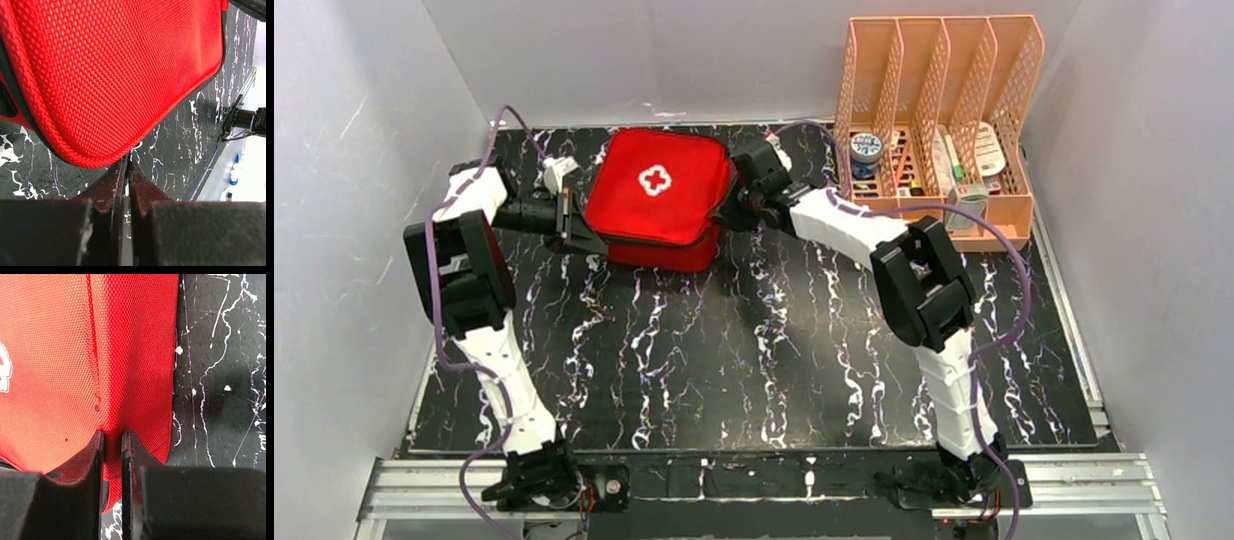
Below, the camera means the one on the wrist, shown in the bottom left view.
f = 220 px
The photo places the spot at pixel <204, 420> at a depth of 0.182 meters.
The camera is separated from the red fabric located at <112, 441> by 0.142 meters.
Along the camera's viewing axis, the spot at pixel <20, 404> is 0.186 meters out.
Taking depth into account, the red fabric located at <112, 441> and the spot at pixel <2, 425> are 0.147 meters apart.
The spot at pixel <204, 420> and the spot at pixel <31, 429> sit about 0.150 meters from each other.
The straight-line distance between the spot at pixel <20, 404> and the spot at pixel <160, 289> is 0.145 meters.
